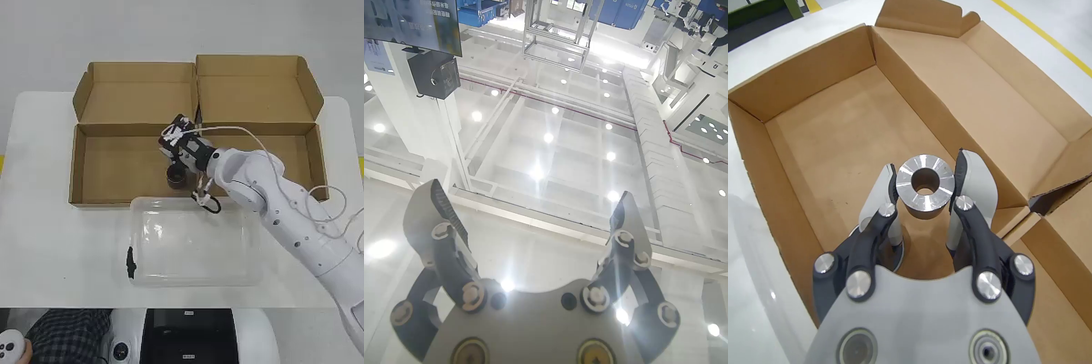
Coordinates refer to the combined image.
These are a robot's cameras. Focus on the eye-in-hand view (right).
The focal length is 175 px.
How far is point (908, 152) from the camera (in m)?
0.246
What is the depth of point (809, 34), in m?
0.323
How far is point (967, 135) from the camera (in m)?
0.189
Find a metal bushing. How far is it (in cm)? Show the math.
Position in the image: (943, 180)
Opposite edges: (909, 159), (943, 209)
Size in the image = sqrt((943 - 909)**2 + (209 - 159)**2) = 60 px
Physical size ~ 4.0 cm
Distance from the camera = focal length * physical size / size in the image = 175 * 4.0 / 60 = 11.7 cm
